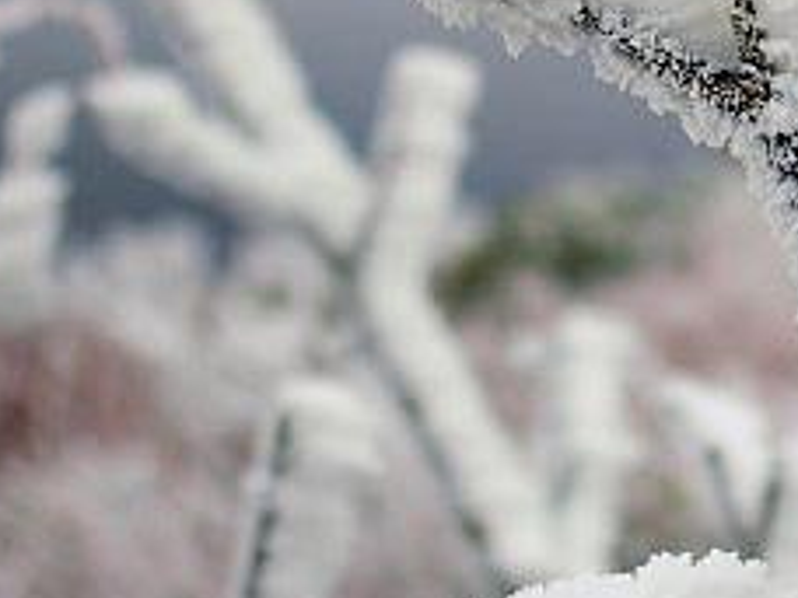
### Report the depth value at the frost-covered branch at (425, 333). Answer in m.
0.606 m

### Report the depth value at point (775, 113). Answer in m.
0.313 m

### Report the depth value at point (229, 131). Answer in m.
0.609 m

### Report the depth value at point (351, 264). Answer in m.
0.615 m

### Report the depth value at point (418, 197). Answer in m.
0.620 m

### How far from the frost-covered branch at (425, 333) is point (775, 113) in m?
0.305 m

